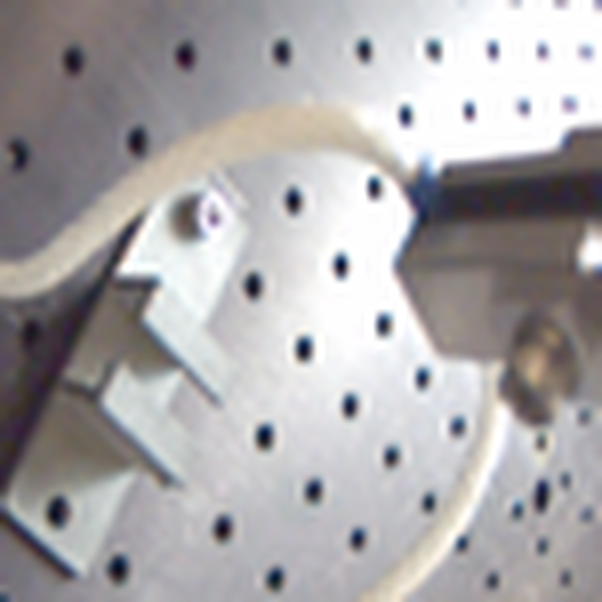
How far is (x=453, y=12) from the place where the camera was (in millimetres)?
306

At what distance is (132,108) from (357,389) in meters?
0.10

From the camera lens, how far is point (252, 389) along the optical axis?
25.2 centimetres

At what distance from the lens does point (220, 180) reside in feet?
0.79

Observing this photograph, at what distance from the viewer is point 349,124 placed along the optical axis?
138mm

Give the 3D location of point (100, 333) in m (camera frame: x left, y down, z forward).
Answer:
(0.052, 0.006, 0.216)

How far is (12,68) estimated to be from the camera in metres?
0.20

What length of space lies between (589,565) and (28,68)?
0.996 feet

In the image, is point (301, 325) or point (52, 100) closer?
point (52, 100)

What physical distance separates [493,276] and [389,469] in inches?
7.02

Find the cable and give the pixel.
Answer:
[365,132]

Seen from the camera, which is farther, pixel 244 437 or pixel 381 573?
pixel 381 573

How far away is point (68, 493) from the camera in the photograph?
212 mm

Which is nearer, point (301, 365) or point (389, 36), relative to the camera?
point (301, 365)

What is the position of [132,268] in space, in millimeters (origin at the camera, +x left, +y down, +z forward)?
(45, -6, 222)

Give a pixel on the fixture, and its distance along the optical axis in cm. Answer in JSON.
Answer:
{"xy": [116, 405], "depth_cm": 19.2}

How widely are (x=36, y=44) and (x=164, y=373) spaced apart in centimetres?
7.5

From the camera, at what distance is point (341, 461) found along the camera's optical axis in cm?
27.5

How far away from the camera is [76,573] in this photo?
0.21 m
